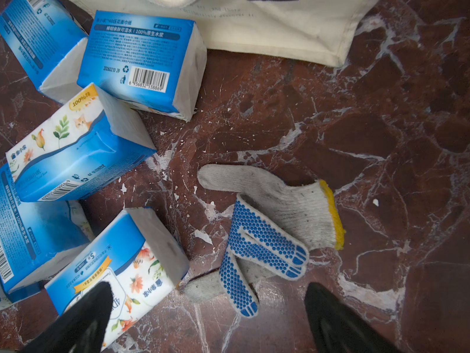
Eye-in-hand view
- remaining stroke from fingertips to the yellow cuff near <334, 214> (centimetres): 11.9
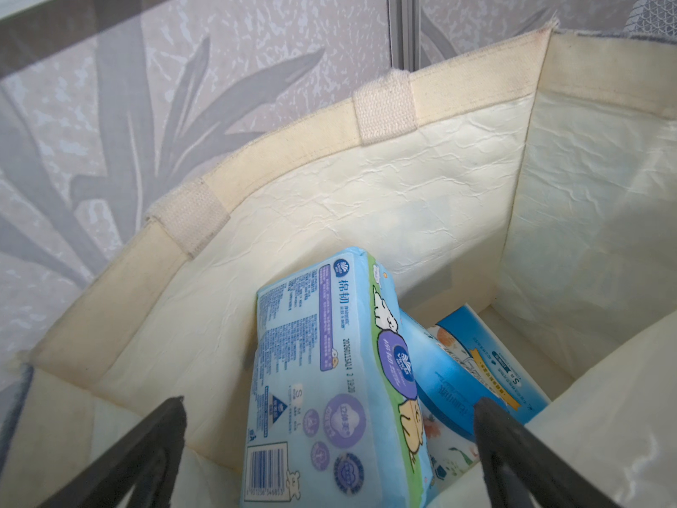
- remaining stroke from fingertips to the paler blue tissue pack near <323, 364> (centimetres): 5.6
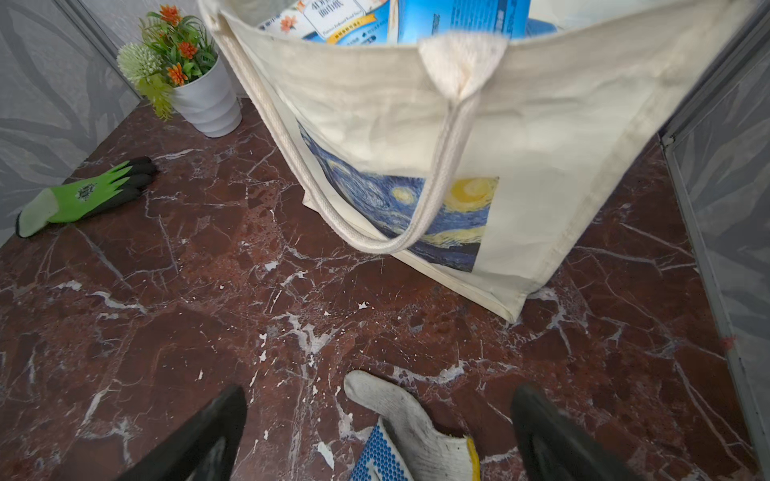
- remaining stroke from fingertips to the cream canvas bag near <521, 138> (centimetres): 10.4
